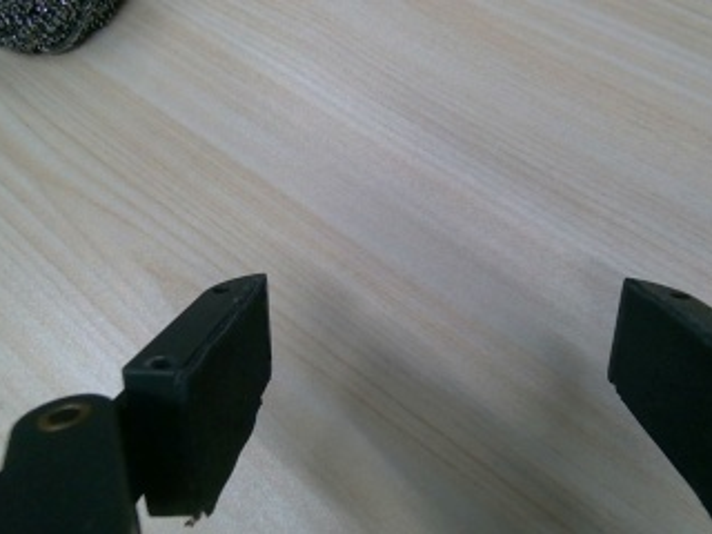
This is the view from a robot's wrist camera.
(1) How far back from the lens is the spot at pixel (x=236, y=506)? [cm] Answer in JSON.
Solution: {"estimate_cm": 11.9}
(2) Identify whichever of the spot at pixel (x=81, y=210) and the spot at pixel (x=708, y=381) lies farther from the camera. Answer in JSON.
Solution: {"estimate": "spot at pixel (x=81, y=210)"}
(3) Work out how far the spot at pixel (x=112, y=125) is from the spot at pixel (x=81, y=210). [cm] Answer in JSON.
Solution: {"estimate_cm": 2.9}
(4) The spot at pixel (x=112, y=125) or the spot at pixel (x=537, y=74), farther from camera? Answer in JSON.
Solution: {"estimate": "spot at pixel (x=112, y=125)"}
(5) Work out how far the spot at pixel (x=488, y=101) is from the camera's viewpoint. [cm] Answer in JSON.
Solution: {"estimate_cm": 13.6}
